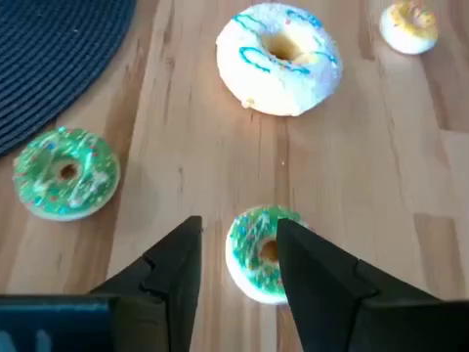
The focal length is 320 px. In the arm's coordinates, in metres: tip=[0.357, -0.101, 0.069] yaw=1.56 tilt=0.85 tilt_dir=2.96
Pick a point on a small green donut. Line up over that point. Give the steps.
Small green donut: at (259, 255)
Going straight down, the gripper lands at: (213, 273)
Gap right in the picture ~ 0.020 m
Gap up in the picture ~ 0.005 m
Picture right, in the arm's axes = (cos(yaw), sin(yaw)) = (cos(1.56), sin(1.56)) = (0.011, 1.000)
Picture up, in the arm's axes = (-sin(yaw), cos(yaw)) = (-1.000, 0.011)
Move = gap right * picture right + gap up * picture up = 0.020 * (0.011, 1.000) + 0.005 * (-1.000, 0.011) = (-0.005, 0.020) m
New position = tip + move = (0.357, -0.101) + (-0.005, 0.020) = (0.352, -0.081) m
Length of the move = sqrt((-0.005)**2 + 0.020**2) = 0.021 m
Lined up already (within 0.02 m)? 0.021 >= 0.02, so no
